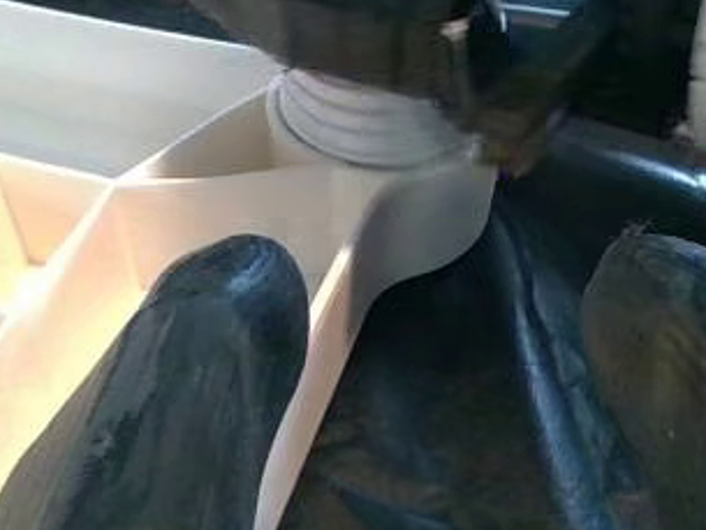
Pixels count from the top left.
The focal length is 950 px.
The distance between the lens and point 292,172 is 19.0 cm.
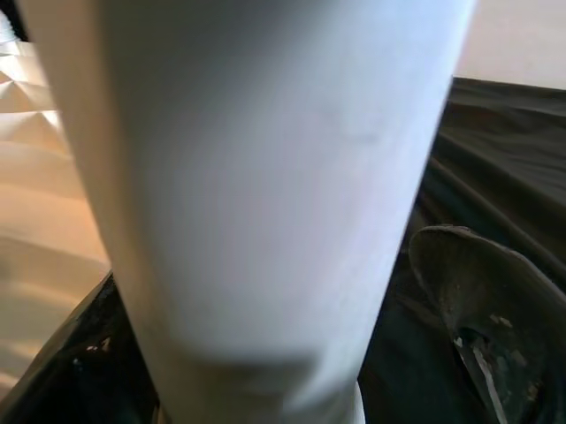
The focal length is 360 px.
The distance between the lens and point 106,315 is 6.1 cm.
